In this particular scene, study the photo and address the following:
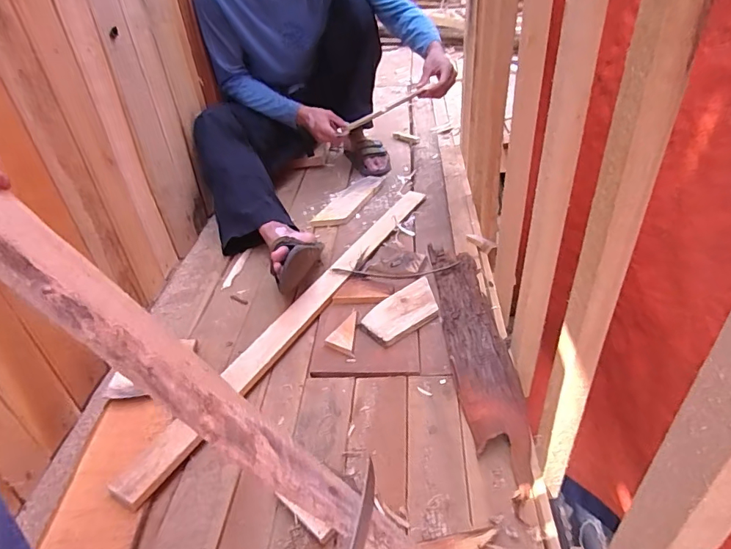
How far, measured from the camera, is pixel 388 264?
1037 millimetres

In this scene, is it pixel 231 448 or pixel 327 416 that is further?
pixel 327 416

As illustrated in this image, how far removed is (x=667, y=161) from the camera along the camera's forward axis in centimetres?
75.4

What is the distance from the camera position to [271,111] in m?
1.336

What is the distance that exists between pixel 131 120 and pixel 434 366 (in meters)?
0.774

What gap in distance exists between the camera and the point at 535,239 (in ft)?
2.233

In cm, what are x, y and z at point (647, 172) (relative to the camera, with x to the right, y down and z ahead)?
(23.1, -8.3, 37.4)

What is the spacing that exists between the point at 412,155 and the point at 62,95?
0.992 meters

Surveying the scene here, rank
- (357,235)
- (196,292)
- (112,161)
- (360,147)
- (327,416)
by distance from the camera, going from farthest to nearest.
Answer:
(360,147), (357,235), (196,292), (112,161), (327,416)

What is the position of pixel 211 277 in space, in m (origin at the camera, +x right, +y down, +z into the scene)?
(-0.347, 0.005, 1.078)

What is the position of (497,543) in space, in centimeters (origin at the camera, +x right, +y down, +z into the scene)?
(16.4, 33.4, 58.9)

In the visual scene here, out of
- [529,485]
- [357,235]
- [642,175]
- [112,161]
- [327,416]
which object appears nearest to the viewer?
[642,175]

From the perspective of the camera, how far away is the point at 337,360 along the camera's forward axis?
84.5 cm

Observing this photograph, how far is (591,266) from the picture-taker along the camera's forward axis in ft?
1.487

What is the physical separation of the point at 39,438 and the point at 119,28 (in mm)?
731

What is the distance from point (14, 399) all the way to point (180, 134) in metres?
0.695

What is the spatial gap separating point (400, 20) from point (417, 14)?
4.8cm

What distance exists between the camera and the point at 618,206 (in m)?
0.396

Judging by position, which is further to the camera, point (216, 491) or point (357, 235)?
point (357, 235)

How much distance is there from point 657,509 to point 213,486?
1.844 ft

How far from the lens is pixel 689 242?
0.728 meters

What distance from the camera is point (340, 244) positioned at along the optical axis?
1.171 meters

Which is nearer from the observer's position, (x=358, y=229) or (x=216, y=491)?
(x=216, y=491)
